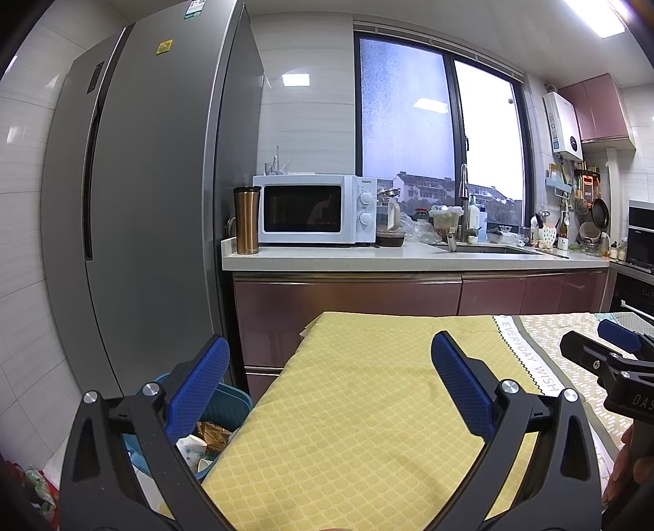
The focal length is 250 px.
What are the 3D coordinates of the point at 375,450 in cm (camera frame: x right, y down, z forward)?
(4.2, 17.3, 18.5)

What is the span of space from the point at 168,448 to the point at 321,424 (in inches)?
8.65

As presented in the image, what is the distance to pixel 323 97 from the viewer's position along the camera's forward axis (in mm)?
1110

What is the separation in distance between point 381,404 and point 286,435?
112 mm

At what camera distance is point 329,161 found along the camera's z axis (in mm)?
1185

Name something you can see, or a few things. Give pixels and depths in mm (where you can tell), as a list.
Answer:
- white microwave (315, 208): 874 mm
- teal trash bin (229, 402): 324 mm
- copper tumbler (246, 221): 707 mm
- bag (37, 486)
- counter (368, 255): 748 mm
- grey fridge (143, 204): 538 mm

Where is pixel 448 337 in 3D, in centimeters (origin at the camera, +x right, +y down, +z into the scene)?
(5.0, 3.1, 9.6)

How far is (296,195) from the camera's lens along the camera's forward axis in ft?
2.834

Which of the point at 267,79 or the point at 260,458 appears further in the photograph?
the point at 267,79

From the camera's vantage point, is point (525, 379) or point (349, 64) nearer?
point (525, 379)

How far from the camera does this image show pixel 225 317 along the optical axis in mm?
721

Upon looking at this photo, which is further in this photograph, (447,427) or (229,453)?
(447,427)

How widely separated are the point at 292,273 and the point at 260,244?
27.0 cm

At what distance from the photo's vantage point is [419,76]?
122.4cm

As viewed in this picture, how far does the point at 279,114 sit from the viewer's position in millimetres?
1107

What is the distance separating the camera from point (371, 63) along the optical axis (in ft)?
3.890

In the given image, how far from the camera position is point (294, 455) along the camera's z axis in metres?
0.177

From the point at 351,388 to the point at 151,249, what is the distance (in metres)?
0.613
